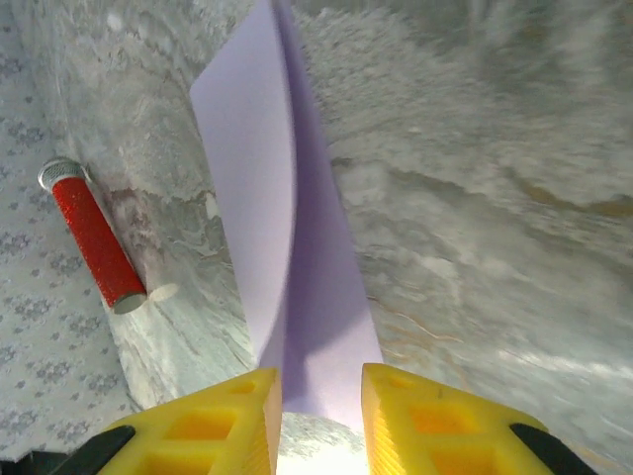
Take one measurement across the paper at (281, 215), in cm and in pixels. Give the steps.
Real size ≈ 20.4 cm
Endpoints: (235, 31), (334, 420)
Size in pixels = √((334 − 235)² + (420 − 31)²) = 401 px
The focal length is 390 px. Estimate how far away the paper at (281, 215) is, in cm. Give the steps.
Distance = focal length × real size ÷ size in pixels = 390 × 20.4 ÷ 401 = 19.8 cm
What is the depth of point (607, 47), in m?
0.084
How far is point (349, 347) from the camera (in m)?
0.181
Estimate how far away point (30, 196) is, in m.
0.649
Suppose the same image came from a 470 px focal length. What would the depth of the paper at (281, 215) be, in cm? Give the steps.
Distance = focal length × real size ÷ size in pixels = 470 × 20.4 ÷ 401 = 23.9 cm
